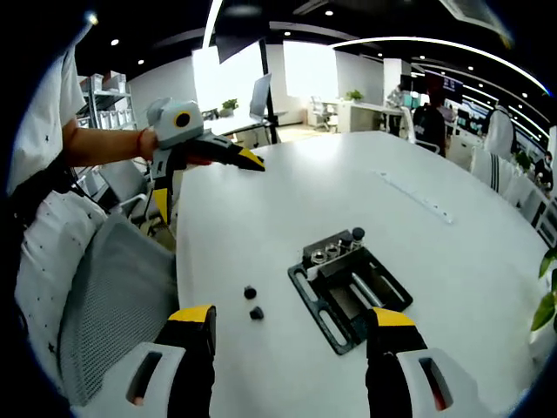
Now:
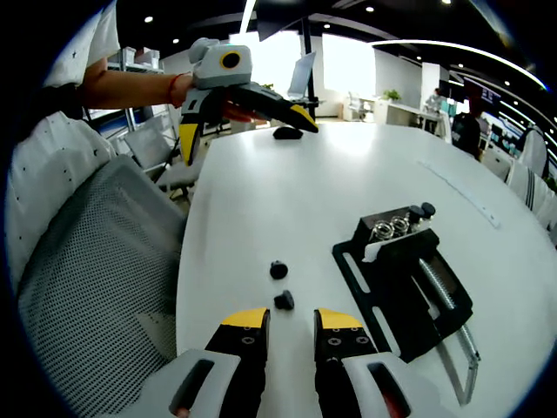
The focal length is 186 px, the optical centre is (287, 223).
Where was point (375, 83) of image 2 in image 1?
[337, 84]
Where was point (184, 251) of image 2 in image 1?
[179, 287]
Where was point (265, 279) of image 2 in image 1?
[241, 300]
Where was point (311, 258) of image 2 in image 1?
[272, 279]
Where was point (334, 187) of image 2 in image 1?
[290, 215]
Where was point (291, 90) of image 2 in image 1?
[251, 111]
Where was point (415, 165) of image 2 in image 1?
[368, 176]
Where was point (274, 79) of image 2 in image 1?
[237, 93]
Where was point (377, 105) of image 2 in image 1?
[340, 107]
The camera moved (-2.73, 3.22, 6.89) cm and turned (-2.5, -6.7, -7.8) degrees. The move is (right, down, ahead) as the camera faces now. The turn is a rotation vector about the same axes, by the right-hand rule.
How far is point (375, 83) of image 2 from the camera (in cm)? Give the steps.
In image 1: (337, 84)
Lens distortion: too large to triangulate
Depth ≈ 352.5 cm
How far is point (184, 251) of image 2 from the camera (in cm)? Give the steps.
In image 1: (179, 287)
Lens distortion: too large to triangulate
Depth ≈ 22.0 cm
